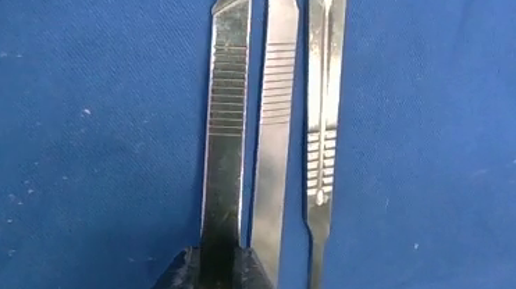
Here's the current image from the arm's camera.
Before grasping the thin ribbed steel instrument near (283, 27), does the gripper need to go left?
No
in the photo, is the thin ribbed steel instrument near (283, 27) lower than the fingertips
No.
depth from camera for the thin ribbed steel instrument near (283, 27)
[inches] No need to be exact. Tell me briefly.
6 in.
